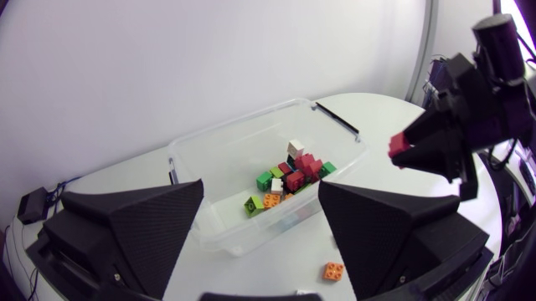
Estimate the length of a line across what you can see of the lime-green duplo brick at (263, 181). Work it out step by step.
Real size ≈ 4.4 cm
Edges: (257, 188), (272, 173)
Size in the image = √((272 − 257)² + (188 − 173)²) = 21 px
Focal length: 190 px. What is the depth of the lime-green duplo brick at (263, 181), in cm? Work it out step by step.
Depth = focal length × real size ÷ size in the image = 190 × 4.4 ÷ 21 = 39.8 cm
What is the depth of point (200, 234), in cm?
17.7
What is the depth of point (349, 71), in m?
0.742
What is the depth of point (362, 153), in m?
0.246
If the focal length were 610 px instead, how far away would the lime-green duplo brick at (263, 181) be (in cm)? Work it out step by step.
Depth = focal length × real size ÷ size in the image = 610 × 4.4 ÷ 21 = 127.8 cm
